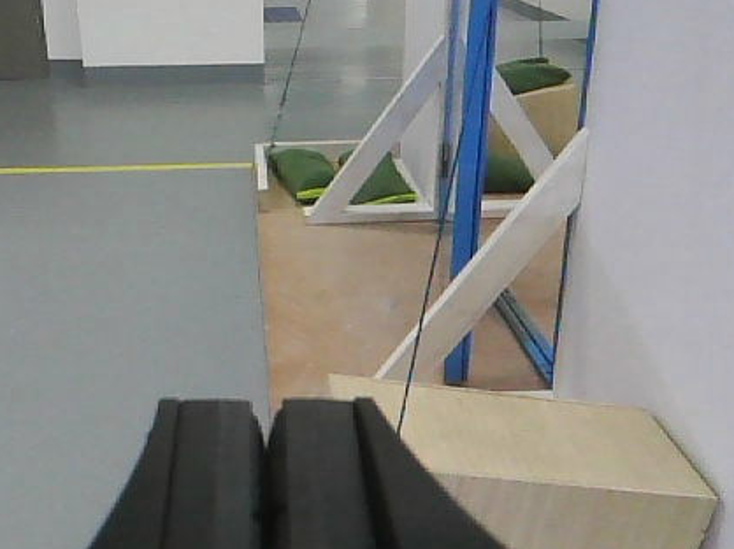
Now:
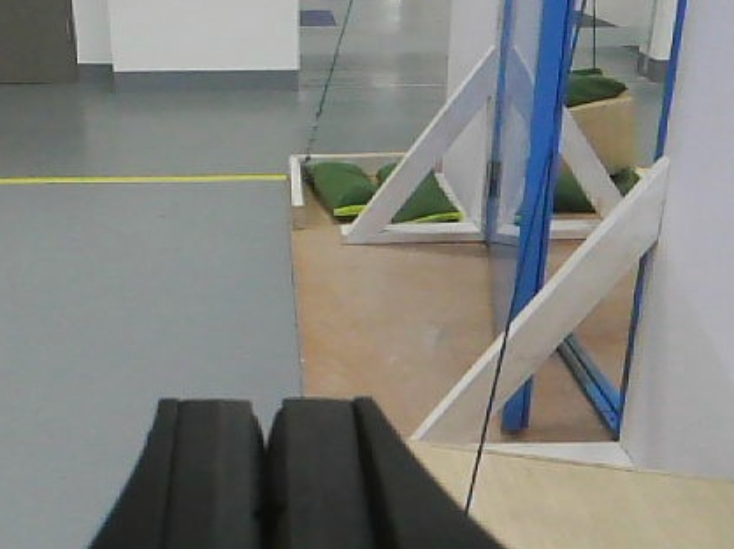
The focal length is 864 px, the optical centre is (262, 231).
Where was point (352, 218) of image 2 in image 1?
[313, 200]
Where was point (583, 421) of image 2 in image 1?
[522, 374]
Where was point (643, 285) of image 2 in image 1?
[569, 247]
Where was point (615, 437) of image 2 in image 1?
[549, 386]
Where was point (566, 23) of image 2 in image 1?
[491, 12]
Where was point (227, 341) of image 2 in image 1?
[195, 313]
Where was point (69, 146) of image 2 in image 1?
[41, 138]
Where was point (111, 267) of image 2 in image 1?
[84, 249]
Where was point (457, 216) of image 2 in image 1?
[413, 197]
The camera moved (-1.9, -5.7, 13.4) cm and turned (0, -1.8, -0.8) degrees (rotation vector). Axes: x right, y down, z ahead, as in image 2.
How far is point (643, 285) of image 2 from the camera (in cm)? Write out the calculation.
Same point in image 1: (569, 247)
Lens distortion: small
Corrected for the turn = (569, 247) rotated by (0, 1.8, 0.8) degrees = (600, 252)
Disparity in x = 600 - 643 = -43 px
Pixels from centre = 600 - 262 = 338 px
Depth = (focal length * move right - pixels from centre * move ahead) / disparity = (864 * (-1.9) - 338 * 13.4) / (-43) = (-1641.6 - 4529.2) / (-43) = -6170.8 / (-43) = 143.5 cm
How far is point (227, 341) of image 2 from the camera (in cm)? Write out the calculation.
Same point in image 1: (195, 313)
Lens distortion: small
Corrected for the turn = (195, 313) rotated by (0, 1.8, 0.8) degrees = (221, 312)
Disparity in y = 312 - 341 = -29 px
Pixels from centre = 312 - 231 = 81 px
Depth = (focal length * move down - pixels from centre * move ahead) / disparity = (864 * (-5.7) - 81 * 13.4) / (-29) = (-4924.8 - 1085.4) / (-29) = -6010.2 / (-29) = 207.2 cm
